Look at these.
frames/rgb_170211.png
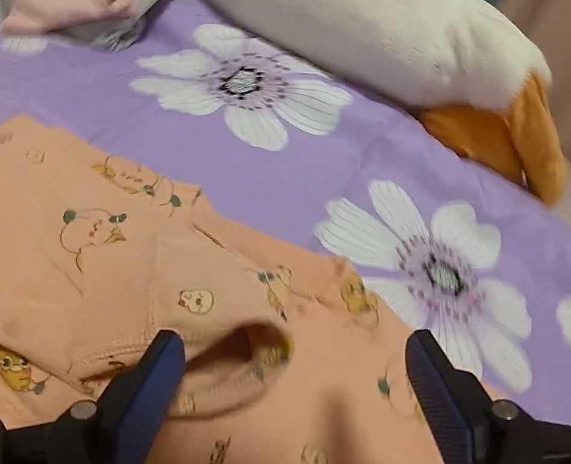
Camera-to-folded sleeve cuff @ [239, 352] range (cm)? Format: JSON {"value_cm": 14.5}
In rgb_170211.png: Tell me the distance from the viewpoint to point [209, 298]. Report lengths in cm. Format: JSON {"value_cm": 13.9}
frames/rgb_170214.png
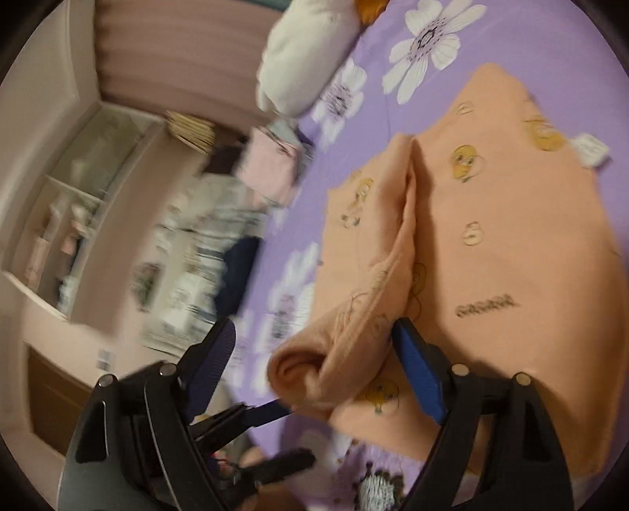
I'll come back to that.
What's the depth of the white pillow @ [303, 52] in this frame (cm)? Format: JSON {"value_cm": 39.6}
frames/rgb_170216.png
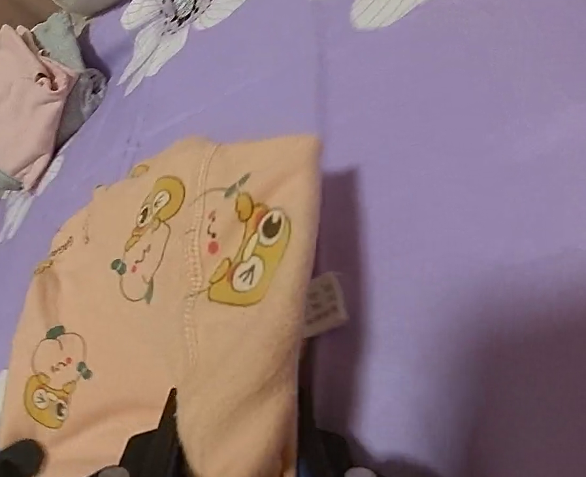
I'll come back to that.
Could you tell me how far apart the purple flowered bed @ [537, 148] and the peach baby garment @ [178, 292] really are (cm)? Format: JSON {"value_cm": 12.5}
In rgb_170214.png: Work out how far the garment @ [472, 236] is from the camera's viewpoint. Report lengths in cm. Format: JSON {"value_cm": 11.2}
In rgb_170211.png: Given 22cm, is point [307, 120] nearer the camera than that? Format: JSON {"value": false}
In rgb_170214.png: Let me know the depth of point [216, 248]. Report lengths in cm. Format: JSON {"value_cm": 107.9}
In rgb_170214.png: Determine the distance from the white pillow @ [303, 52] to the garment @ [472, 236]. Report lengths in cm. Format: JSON {"value_cm": 54.4}
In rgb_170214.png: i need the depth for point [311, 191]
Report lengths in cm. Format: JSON {"value_cm": 50.7}
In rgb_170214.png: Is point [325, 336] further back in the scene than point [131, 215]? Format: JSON {"value": false}
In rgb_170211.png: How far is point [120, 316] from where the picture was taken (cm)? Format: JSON {"value_cm": 14.1}
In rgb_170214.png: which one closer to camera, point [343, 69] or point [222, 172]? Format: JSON {"value": "point [343, 69]"}
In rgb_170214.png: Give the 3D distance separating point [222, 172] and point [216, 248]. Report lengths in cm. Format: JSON {"value_cm": 68.2}
